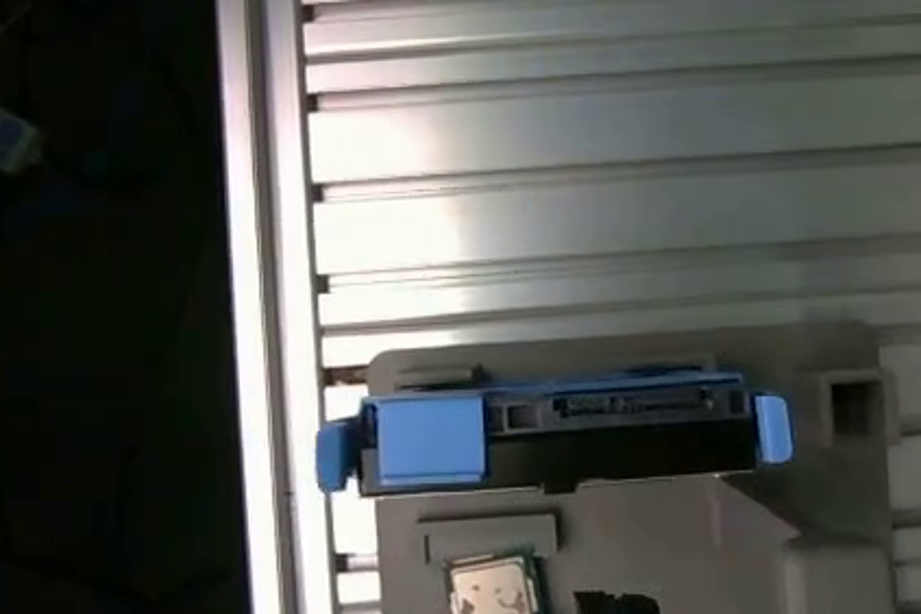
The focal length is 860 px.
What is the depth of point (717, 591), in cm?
36.3
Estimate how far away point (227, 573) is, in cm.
117.6
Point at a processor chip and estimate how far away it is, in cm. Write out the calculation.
Location: (497, 608)
Endpoints: (452, 606), (536, 593)
Span in the image = √((536 − 452)² + (606 − 593)²) = 85 px
Real span ≈ 3.4 cm
Distance = focal length × real span / span in the image = 860 × 3.4 / 85 = 34.4 cm
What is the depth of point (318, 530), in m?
0.37
